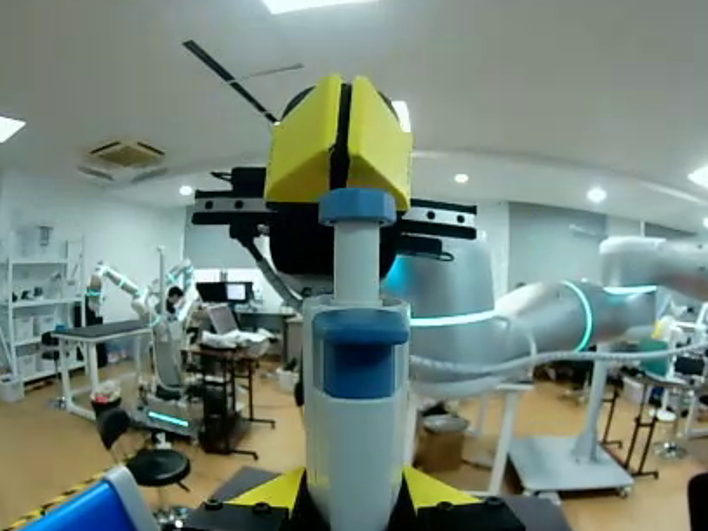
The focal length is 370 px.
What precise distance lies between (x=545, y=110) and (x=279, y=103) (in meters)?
2.112

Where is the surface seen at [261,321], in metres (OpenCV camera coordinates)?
(-1.387, 0.817, 5.405)

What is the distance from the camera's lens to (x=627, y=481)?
1.512 m

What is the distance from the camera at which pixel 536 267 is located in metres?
5.017

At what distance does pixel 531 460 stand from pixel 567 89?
8.449 feet

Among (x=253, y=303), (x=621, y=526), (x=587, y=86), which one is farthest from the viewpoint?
(x=253, y=303)

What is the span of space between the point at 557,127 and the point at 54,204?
5563 millimetres

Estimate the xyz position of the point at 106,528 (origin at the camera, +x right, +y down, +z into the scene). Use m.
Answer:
(-0.175, 0.172, 0.164)

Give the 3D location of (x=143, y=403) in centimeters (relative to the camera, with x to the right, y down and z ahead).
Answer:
(-174.4, 106.1, 252.9)

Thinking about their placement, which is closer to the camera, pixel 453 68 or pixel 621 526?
pixel 621 526

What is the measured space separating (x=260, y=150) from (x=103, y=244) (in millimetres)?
2686

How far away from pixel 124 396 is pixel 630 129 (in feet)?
16.664

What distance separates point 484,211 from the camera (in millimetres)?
5166

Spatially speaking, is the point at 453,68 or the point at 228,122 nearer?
the point at 453,68

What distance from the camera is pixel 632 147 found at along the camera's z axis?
2622 mm

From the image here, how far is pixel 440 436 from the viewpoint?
2.079 meters

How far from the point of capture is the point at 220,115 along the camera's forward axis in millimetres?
2919

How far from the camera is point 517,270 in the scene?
5.066 meters

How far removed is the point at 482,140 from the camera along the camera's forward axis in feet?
10.971

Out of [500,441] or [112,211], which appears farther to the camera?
[112,211]

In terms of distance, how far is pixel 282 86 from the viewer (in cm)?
250.1

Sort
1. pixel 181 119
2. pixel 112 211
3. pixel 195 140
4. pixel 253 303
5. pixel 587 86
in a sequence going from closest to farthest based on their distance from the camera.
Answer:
1. pixel 587 86
2. pixel 181 119
3. pixel 195 140
4. pixel 112 211
5. pixel 253 303

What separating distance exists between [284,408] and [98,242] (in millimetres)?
3566
